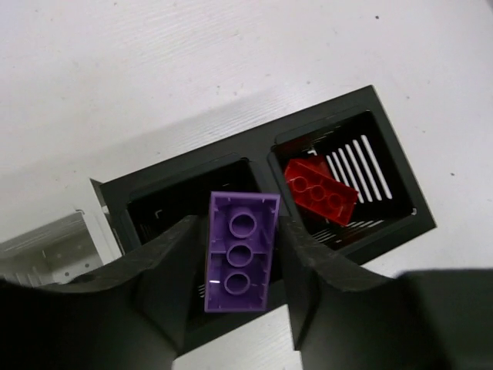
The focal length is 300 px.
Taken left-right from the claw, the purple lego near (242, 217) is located 0.3 cm right.
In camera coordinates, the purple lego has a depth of 14.3 cm.
